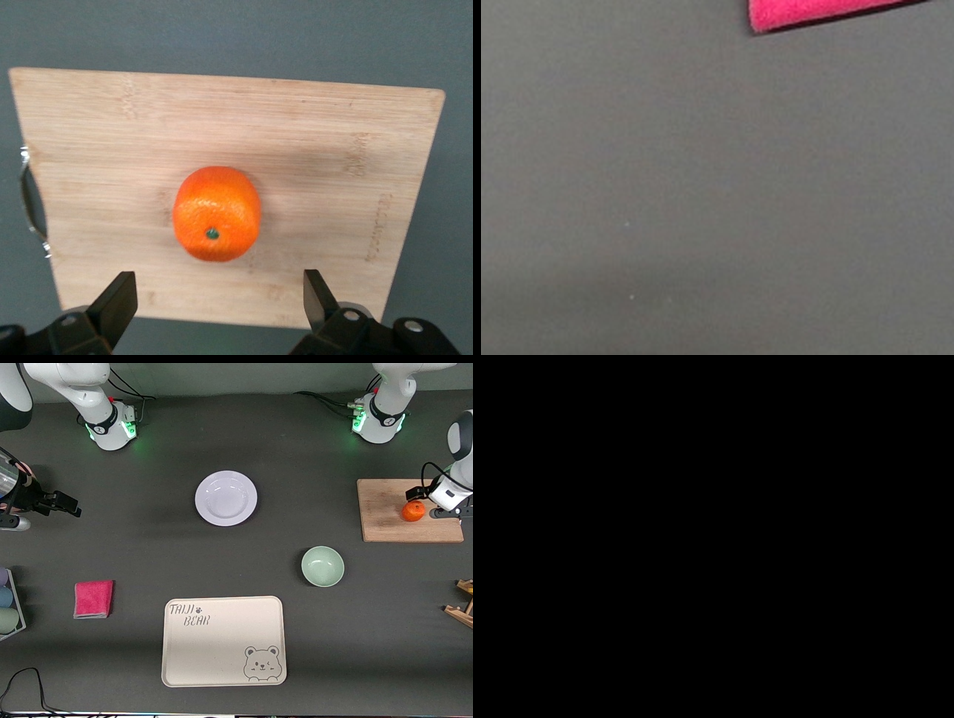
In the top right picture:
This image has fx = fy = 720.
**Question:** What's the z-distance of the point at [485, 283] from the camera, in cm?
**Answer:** 51.5cm

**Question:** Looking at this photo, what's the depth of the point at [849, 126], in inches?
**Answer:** 18.5in

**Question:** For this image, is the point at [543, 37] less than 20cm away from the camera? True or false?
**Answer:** False

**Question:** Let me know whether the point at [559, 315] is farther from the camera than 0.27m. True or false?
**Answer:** True

